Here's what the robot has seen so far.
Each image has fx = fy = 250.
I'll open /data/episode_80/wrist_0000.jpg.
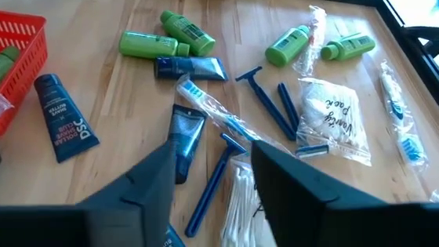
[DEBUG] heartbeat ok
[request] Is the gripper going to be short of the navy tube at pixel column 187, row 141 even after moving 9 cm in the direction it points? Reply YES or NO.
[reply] YES
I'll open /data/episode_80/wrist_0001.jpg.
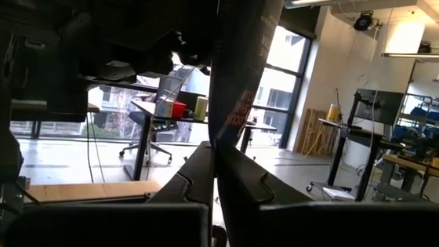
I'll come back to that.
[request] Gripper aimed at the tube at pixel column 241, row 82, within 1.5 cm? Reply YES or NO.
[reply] NO
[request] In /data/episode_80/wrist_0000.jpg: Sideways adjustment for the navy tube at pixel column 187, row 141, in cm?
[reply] left: 1.7
